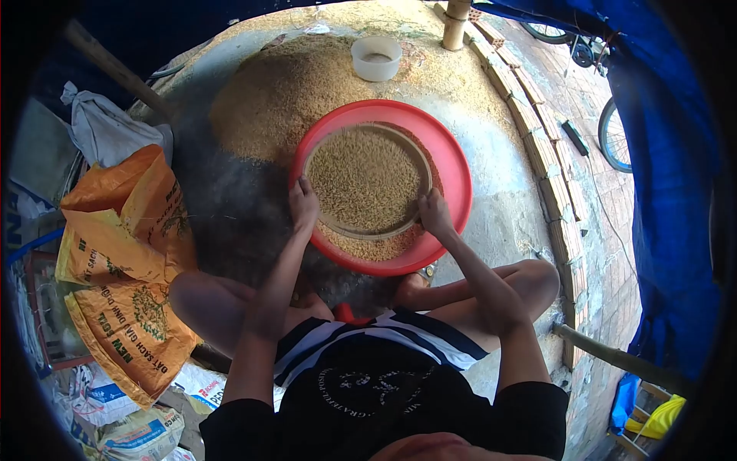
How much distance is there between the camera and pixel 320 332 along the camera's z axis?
0.435m

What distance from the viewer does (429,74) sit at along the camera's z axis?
0.761 metres

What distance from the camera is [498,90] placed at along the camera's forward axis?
0.752 metres

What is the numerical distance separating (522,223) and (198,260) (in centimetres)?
113.2

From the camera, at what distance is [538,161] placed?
0.698m

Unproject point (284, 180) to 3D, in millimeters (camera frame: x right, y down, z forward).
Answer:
(-256, -153, 697)

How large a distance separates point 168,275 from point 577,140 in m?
1.708

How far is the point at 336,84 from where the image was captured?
0.645 m

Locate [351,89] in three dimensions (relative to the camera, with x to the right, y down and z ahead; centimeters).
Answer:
(-4.8, -47.0, 69.0)

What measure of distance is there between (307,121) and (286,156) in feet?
0.423

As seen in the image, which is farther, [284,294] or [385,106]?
[385,106]

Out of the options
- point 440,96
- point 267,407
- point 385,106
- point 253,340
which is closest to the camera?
point 267,407

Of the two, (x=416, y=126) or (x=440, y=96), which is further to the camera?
(x=440, y=96)

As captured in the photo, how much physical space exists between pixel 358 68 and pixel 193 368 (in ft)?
3.766

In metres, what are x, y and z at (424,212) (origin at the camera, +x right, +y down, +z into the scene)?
(0.112, -0.032, 0.441)

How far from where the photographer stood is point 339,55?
72.1 centimetres

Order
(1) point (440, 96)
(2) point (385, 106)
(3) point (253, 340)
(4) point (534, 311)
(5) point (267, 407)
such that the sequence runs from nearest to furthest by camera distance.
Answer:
(5) point (267, 407) → (3) point (253, 340) → (4) point (534, 311) → (2) point (385, 106) → (1) point (440, 96)

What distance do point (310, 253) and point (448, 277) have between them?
16.85 inches

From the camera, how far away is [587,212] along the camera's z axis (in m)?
0.750

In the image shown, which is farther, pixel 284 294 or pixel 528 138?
pixel 528 138

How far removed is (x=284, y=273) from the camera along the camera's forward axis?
0.388m

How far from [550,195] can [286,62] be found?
102.4cm

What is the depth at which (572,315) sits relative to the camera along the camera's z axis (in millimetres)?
644
